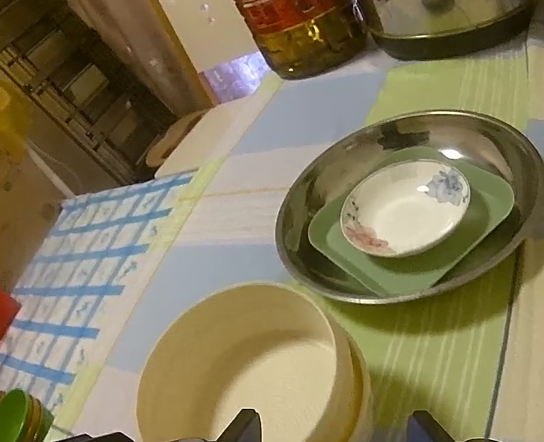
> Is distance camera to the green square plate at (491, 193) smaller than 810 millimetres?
Yes.
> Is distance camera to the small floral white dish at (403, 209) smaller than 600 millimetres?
Yes.
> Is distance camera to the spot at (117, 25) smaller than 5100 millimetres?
Yes.
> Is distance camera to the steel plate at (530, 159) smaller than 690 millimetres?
Yes.
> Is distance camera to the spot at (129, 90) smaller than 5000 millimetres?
Yes.
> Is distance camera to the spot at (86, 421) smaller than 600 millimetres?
Yes.
